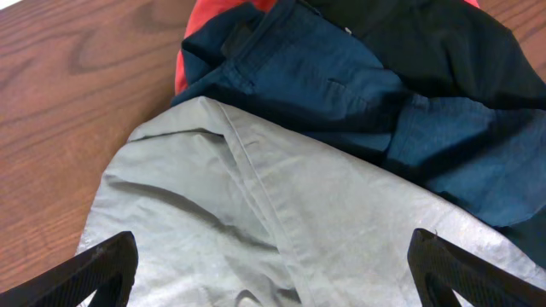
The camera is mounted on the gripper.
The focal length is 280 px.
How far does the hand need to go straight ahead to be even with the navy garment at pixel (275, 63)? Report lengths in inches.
8.1 inches.
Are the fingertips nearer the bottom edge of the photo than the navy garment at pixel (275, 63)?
Yes.
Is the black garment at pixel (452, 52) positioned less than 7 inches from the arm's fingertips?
No.
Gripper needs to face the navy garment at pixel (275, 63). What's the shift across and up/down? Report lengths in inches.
0.2 inches to the right / 1.5 inches up.
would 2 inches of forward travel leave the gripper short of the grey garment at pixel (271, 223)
Yes.
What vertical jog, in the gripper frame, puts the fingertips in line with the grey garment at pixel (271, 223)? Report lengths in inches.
2.9 inches down.
